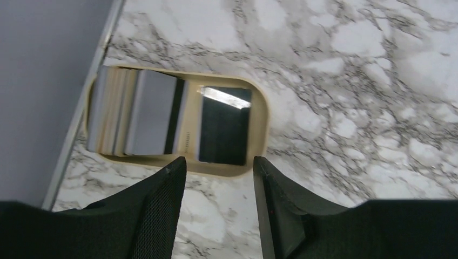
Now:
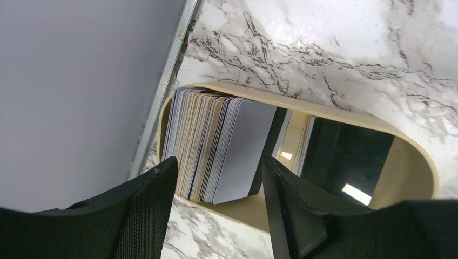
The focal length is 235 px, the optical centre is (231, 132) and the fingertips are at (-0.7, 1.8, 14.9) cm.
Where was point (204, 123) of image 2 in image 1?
[121, 92]
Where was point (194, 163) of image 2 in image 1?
[115, 124]
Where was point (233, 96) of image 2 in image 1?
[142, 69]
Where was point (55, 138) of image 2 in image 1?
out of view
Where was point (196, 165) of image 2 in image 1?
[117, 126]
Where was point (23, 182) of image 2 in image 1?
out of view
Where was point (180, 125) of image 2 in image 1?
[102, 98]
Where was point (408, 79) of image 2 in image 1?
[253, 58]
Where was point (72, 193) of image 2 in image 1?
out of view
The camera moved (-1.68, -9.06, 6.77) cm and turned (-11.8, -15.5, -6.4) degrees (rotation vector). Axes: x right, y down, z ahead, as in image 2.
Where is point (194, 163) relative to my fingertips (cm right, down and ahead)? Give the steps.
In image 1: (115, 124)
Lens distortion: small
Without the rotation = (115, 124) rotated by (11.8, 15.5, 6.4) degrees = (188, 68)
Parallax in y = 68 - 163 = -95 px
Pixels from centre = 68 - 132 = -64 px
Depth = (focal length * move down - pixels from centre * move ahead) / parallax = (235 * (-9.06) - (-64) * 6.77) / (-95) = (-2129.1 - (-433.28)) / (-95) = -1695.82 / (-95) = 17.9 cm
Right of the camera = (x - centre x) * depth / focal length = (194 - 231) * 17.9 / 235 = -2.8 cm
Down from the camera = (y - centre y) * depth / focal length = (163 - 132) * 17.9 / 235 = 2.4 cm
Offset = (right, down, depth) - fingertips = (-2.8, 2.4, 17.9) - (-0.7, 1.8, 14.9) = (-2.1, 0.6, 3.0) cm
If I closed now, would that point be between the fingertips? no
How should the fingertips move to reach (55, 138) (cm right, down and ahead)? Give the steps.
In image 1: out of view, so can't triangulate
Depth by eye ≈ 18.9 cm
Right of the camera = (x - centre x) * depth / focal length = (55 - 231) * 18.9 / 235 = -14.2 cm
Down from the camera = (y - centre y) * depth / focal length = (138 - 132) * 18.9 / 235 = 0.5 cm
Offset = (right, down, depth) - fingertips = (-14.2, 0.5, 18.9) - (-0.7, 1.8, 14.9) = (-13.5, -1.3, 4.0) cm
If I closed now, would that point be between the fingertips? no
